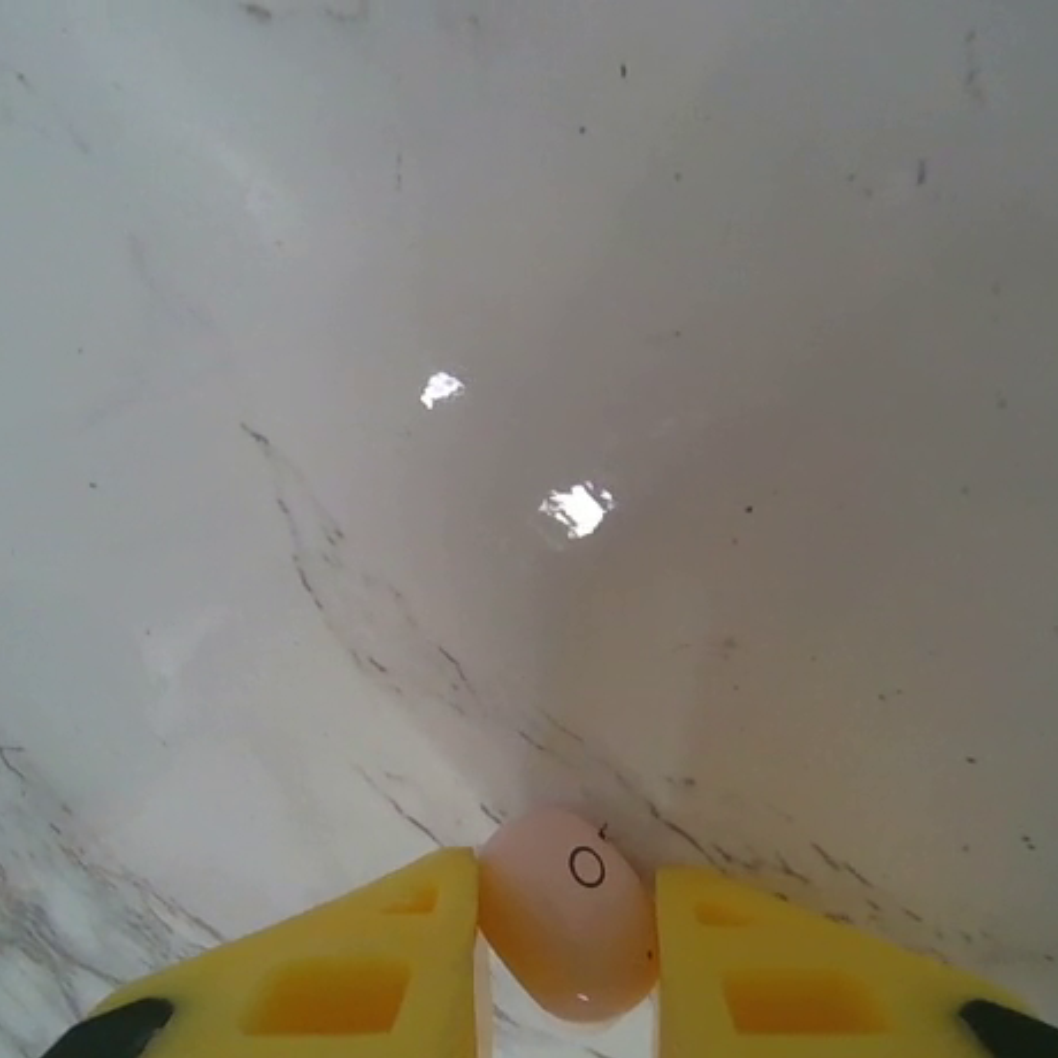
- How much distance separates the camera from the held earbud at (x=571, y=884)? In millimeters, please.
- The held earbud at (x=571, y=884) lies at roughly 88 millimeters from the camera.
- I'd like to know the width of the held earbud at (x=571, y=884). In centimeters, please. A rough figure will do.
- For the held earbud at (x=571, y=884), the width is 2 centimeters.
